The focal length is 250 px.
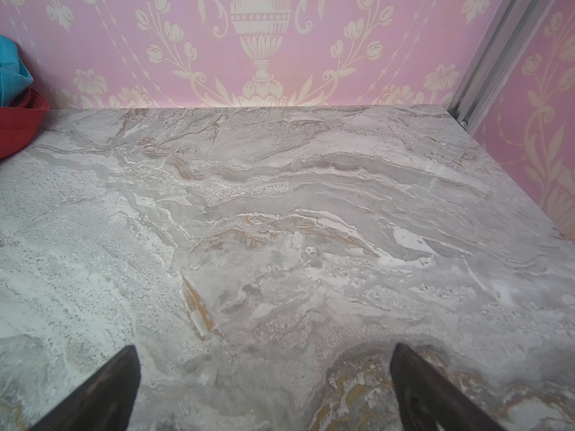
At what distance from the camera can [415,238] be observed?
9.41 inches

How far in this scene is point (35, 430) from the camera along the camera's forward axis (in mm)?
55

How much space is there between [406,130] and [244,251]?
10.90 inches

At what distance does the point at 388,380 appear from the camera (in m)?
0.164

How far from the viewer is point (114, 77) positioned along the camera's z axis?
37.4cm

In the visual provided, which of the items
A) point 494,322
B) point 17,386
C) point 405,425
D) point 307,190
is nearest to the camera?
point 405,425

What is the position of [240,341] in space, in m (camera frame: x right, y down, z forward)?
(-0.032, 0.080, 0.171)

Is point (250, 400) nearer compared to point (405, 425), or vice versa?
point (405, 425)

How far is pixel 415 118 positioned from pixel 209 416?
0.404 meters

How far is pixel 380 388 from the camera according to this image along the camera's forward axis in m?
0.161

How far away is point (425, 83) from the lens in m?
0.421

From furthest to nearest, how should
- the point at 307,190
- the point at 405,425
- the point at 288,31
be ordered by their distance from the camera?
the point at 288,31
the point at 307,190
the point at 405,425

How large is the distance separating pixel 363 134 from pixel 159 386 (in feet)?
1.095

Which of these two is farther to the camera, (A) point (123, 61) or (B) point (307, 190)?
(A) point (123, 61)

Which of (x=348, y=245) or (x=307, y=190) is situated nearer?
(x=348, y=245)

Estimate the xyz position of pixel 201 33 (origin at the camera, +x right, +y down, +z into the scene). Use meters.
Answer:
(-0.121, -0.239, 0.345)

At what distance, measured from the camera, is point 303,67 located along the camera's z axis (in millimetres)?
388

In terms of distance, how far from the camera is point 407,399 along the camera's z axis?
0.287 ft

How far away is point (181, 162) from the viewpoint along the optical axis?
294mm

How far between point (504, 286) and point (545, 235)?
0.080 meters

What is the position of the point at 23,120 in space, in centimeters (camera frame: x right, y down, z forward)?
(-33.8, -11.3, 29.2)

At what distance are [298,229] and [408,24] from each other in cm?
32.2
